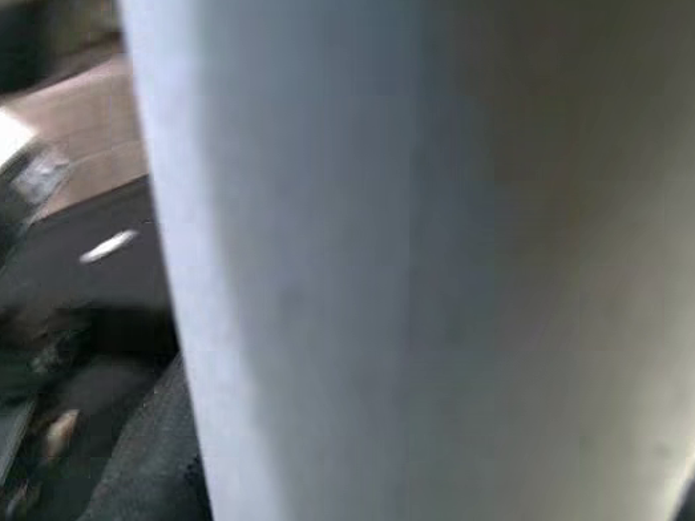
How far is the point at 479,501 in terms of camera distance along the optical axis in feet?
0.203

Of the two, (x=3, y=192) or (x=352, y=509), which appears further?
(x=3, y=192)

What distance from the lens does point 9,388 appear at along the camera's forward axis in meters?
0.143

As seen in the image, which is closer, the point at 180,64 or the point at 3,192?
the point at 180,64

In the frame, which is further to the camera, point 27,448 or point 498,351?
point 27,448

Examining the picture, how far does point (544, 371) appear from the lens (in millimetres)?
53

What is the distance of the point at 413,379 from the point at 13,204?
130 millimetres

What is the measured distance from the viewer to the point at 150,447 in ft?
0.224

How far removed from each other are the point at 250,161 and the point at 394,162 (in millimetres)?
14

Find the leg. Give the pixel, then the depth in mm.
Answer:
(432, 246), 48 mm

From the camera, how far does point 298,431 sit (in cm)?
6.1

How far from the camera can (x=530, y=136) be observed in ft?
0.143

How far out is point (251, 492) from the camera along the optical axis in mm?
68

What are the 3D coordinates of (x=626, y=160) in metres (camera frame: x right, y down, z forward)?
(0.023, -0.008, 0.044)

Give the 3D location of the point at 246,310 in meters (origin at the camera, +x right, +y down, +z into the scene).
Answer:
(-0.011, 0.005, 0.057)

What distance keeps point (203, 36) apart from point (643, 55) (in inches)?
1.41

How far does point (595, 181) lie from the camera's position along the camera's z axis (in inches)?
1.77
